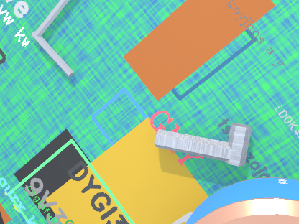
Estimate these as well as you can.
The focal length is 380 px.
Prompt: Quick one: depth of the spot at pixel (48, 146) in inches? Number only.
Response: 7.5

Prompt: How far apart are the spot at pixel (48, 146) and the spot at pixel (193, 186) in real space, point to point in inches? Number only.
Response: 3.0

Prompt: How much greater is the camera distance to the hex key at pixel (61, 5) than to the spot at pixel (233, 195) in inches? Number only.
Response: 1.2

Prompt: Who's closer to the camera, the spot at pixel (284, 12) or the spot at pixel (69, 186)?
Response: spot at pixel (284, 12)

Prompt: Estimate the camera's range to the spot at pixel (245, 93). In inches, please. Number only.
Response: 6.4

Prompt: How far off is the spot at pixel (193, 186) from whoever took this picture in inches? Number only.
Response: 6.8

